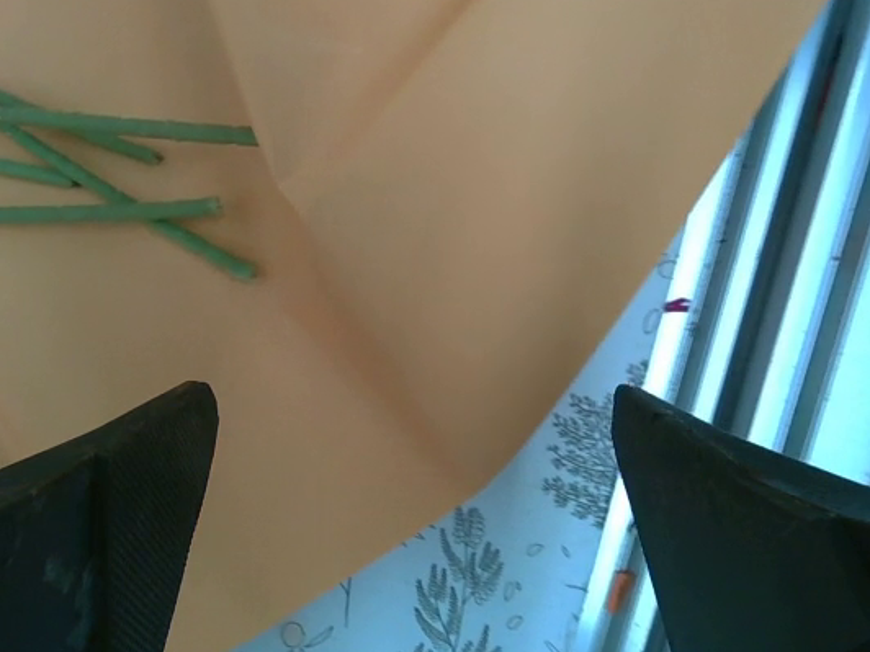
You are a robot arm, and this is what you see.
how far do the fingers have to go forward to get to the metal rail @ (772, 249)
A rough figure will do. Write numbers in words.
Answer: six centimetres
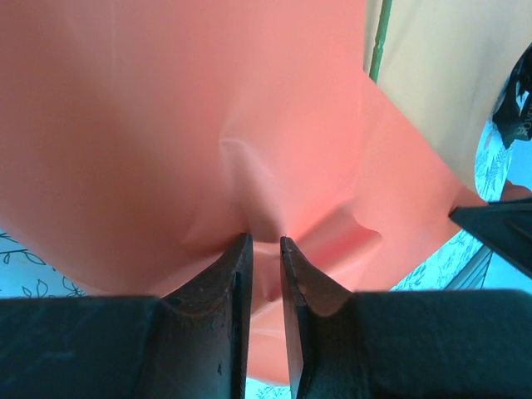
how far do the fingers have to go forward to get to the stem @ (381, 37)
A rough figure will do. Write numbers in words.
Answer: eleven centimetres
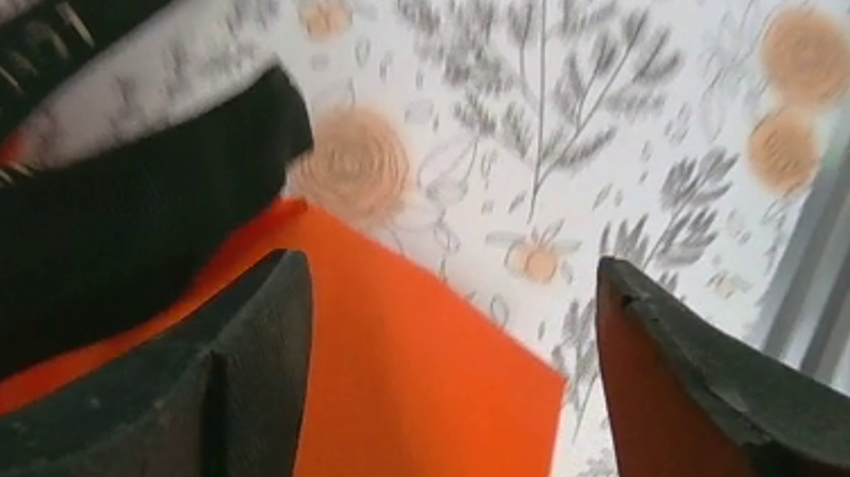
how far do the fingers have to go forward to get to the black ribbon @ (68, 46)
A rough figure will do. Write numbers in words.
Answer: ten centimetres
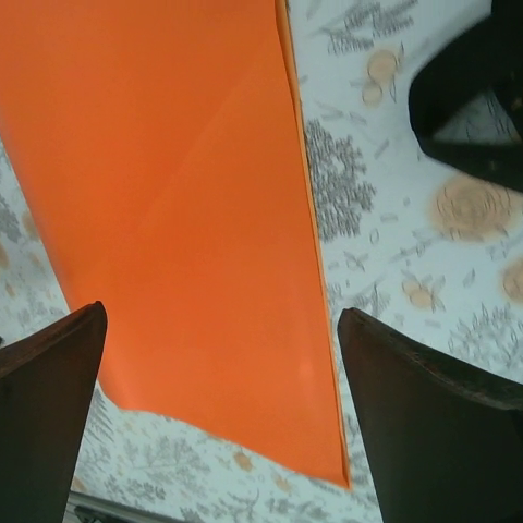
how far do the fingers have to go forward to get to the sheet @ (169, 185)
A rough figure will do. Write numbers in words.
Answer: thirteen centimetres
